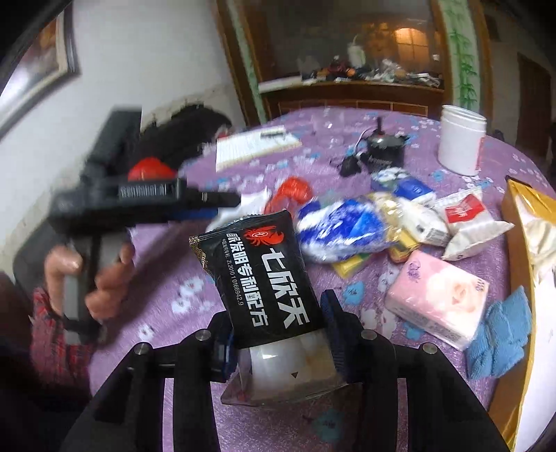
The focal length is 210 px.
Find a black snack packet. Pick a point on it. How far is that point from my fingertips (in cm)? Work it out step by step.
Where the fingertips would meet: pixel (285, 298), depth ≈ 12.9 cm
Black snack packet: pixel (253, 261), depth ≈ 11.5 cm
Forward = object depth − fingertip depth = 11.5 − 12.9 = -1.4 cm
Right of the fingertips ≈ -1.7 cm
Down from the fingertips ≈ -2.5 cm
Distance = √(forward² + right² + down²) = √((-1.4)² + (-1.7)² + (-2.5)²) = 3.3 cm
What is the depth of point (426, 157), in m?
0.306
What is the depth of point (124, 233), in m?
0.145
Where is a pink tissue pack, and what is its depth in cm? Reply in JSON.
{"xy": [433, 294], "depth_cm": 11.8}
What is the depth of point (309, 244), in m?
0.157
